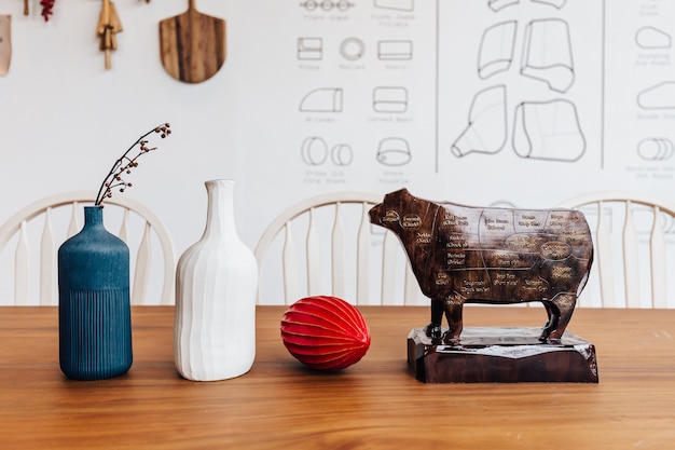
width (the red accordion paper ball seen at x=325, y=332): 0.101 m.
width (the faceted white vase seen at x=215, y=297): 0.084 m.
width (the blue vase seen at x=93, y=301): 0.077 m.
